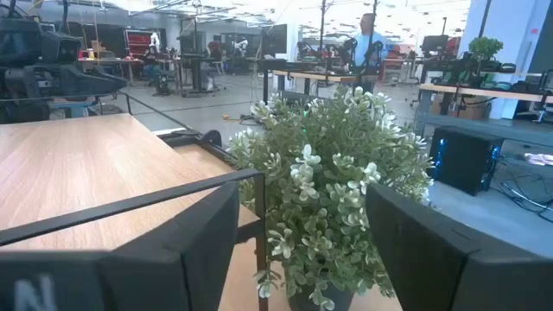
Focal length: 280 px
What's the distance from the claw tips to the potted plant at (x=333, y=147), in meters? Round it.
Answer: 0.10 m.
